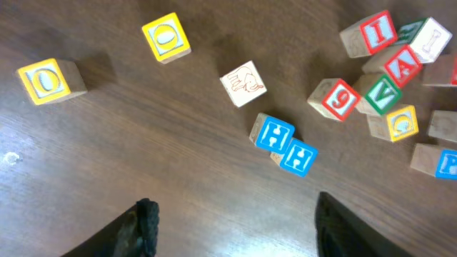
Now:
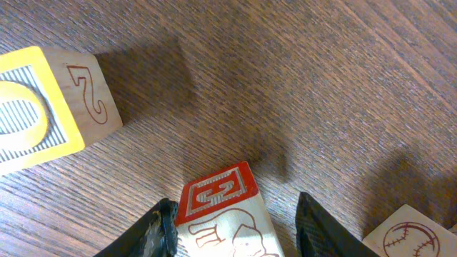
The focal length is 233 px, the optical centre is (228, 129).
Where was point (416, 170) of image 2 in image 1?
[329, 66]
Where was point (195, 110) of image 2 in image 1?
[222, 45]
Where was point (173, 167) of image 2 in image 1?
[214, 73]
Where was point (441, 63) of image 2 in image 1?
[329, 13]
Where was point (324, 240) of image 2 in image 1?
on the gripper
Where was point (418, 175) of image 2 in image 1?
[330, 69]
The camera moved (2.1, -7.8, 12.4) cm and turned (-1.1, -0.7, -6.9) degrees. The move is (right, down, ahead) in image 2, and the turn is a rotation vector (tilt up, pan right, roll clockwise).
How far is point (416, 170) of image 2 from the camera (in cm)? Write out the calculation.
Match in image 1: (329, 66)
Lens distortion: small
Corrected for the turn = (329, 66) rotated by (1.1, 0.7, 6.9) degrees = (340, 74)
Shift in y = 74 − 170 = -96 px
Pixels from centre = 74 − 129 = -55 px
Depth = (focal length × move down − pixels from centre × move ahead) / shift = (233 × (-7.8) − (-55) × 12.4) / (-96) = (-1817.4 − (-682)) / (-96) = -1135.4 / (-96) = 11.8 cm
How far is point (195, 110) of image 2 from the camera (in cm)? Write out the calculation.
Match in image 1: (222, 45)
Lens distortion: small
Corrected for the turn = (222, 45) rotated by (1.1, 0.7, 6.9) degrees = (235, 40)
Shift in y = 40 − 110 = -70 px
Pixels from centre = 40 − 129 = -89 px
Depth = (focal length × move down − pixels from centre × move ahead) / shift = (233 × (-7.8) − (-89) × 12.4) / (-70) = (-1817.4 − (-1103.6)) / (-70) = -713.8 / (-70) = 10.2 cm
